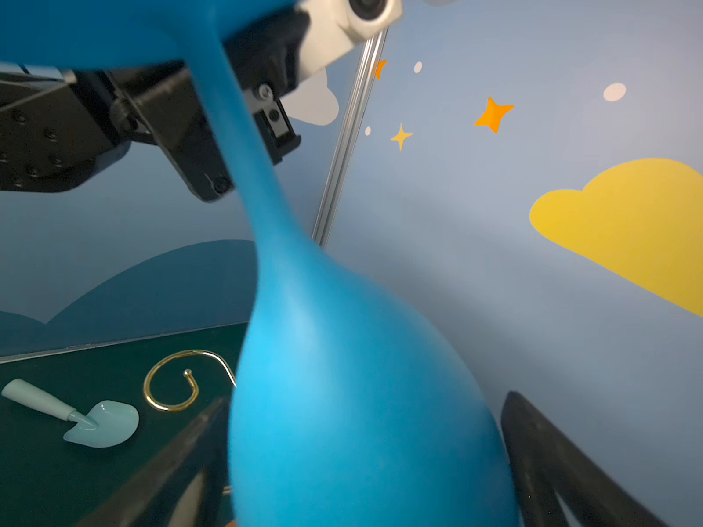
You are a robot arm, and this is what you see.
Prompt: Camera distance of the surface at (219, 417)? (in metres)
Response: 0.092 m.

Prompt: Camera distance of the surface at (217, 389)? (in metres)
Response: 0.630 m.

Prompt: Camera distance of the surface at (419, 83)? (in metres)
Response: 0.591 m.

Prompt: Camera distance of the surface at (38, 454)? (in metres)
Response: 0.463 m.

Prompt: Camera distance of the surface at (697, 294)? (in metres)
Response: 0.313 m.

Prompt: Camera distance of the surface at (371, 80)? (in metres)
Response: 0.698 m.

